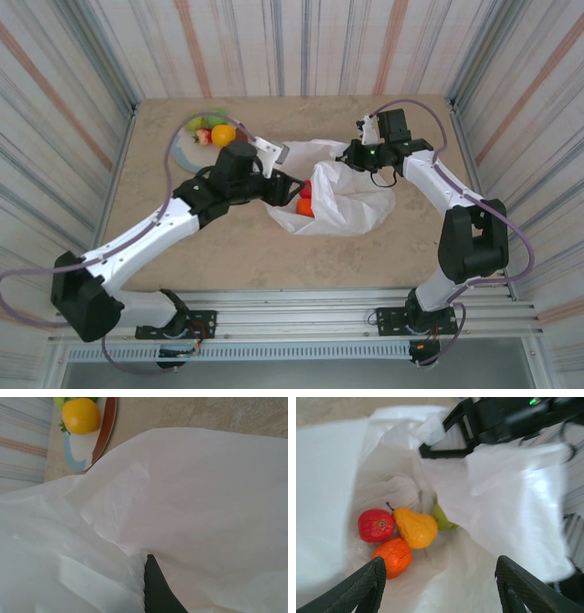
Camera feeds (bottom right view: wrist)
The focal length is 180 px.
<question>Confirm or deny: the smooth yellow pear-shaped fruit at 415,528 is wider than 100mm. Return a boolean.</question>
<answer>false</answer>
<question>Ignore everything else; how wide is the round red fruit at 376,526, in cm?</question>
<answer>Around 5.7cm across.</answer>
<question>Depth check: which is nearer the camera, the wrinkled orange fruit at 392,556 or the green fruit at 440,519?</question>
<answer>Looks like the wrinkled orange fruit.</answer>
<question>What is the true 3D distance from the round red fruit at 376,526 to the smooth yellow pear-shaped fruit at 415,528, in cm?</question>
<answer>Close to 6.3cm.</answer>
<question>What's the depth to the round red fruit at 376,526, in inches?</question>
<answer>Somewhere near 10.7in.</answer>
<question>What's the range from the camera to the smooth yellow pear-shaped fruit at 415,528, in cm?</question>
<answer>Approximately 29.7cm.</answer>
